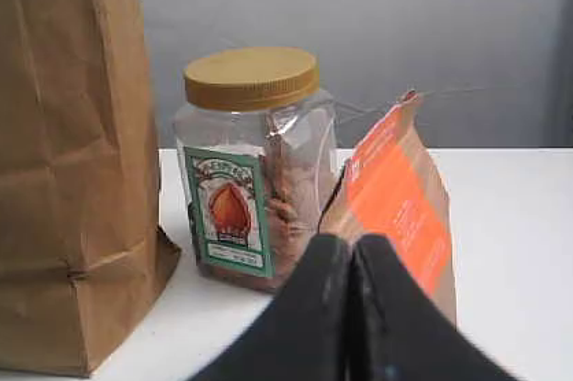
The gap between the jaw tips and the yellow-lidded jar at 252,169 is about 347 mm.
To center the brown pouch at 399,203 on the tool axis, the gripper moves 29 mm to the right and 74 mm down.
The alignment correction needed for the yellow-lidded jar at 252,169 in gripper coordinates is 57 mm to the left and 113 mm down.
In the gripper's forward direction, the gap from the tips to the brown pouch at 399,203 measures 191 mm.
